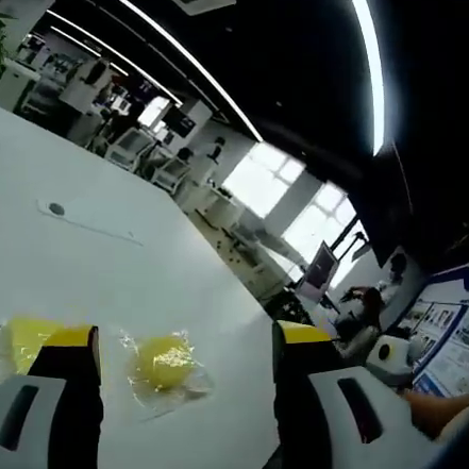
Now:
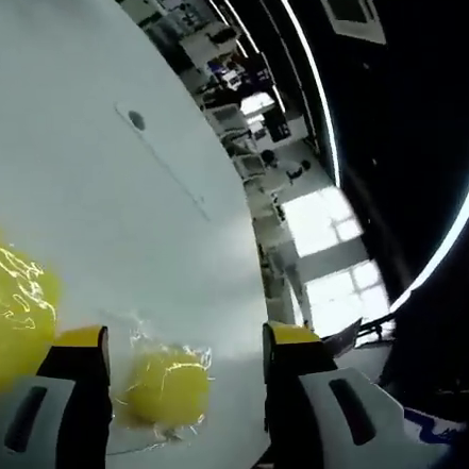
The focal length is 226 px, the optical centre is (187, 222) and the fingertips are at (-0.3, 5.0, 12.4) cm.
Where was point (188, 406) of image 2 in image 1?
[190, 374]
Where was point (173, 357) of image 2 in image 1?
[162, 342]
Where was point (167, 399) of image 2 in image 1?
[166, 373]
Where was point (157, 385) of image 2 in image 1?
[153, 365]
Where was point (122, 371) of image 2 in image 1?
[119, 364]
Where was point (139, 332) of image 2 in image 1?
[127, 337]
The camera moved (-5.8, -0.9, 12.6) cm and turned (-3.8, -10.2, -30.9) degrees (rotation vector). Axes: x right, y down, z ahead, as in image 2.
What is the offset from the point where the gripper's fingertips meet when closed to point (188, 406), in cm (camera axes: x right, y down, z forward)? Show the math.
Match in image 1: (190, 374)
Lens distortion: too large to triangulate
Depth by eye ≈ 15.3 cm
Right of the camera ≈ 0.2 cm
Down from the camera ≈ 16.7 cm
From the fingertips = (right, down, depth) - fingertips = (0.2, 16.7, 15.3) - (-0.3, 5.0, 12.4) = (0.5, 11.7, 2.9) cm
Is that point where the fingertips would close? no
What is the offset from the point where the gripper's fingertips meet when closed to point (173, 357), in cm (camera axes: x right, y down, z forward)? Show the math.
Match in image 1: (162, 342)
Lens distortion: too large to triangulate
Depth by eye ≈ 17.2 cm
Right of the camera ≈ -1.1 cm
Down from the camera ≈ 11.9 cm
From the fingertips = (right, down, depth) - fingertips = (-1.1, 11.9, 17.2) - (-0.3, 5.0, 12.4) = (-0.8, 6.9, 4.8) cm
Is that point where the fingertips would close? no
